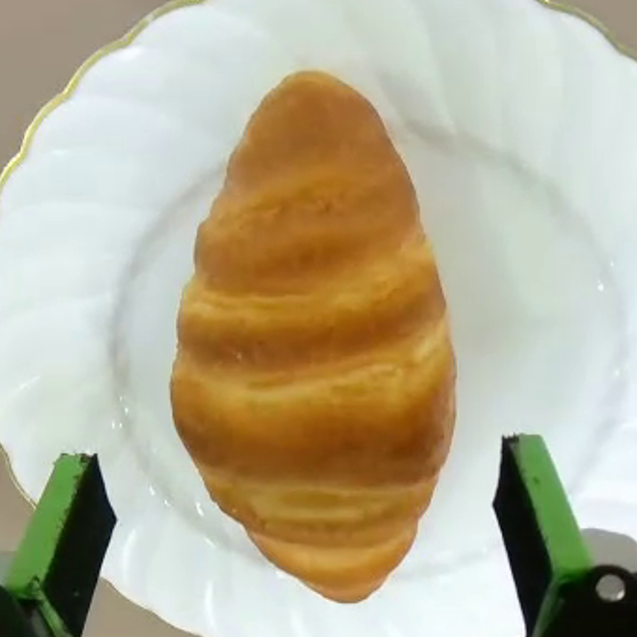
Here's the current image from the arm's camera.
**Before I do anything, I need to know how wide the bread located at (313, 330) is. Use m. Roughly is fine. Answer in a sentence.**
Edge to edge, the bread located at (313, 330) spans 0.06 m.

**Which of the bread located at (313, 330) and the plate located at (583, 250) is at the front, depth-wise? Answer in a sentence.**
Of the two, the bread located at (313, 330) and the plate located at (583, 250), the one nearest the camera is the bread.

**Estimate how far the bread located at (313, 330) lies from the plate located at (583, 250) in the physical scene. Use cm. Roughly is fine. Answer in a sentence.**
The segment joining the plate located at (583, 250) and the bread located at (313, 330) has a length of 7 cm.

